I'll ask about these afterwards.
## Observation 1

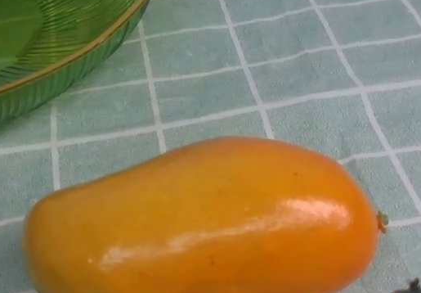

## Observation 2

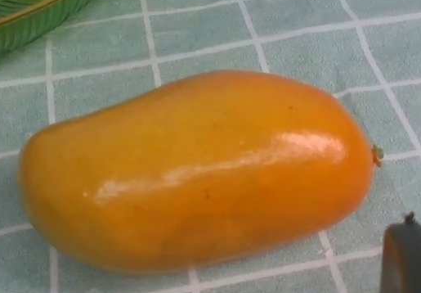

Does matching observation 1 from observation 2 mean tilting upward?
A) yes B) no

A

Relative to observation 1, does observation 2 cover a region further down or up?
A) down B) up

A

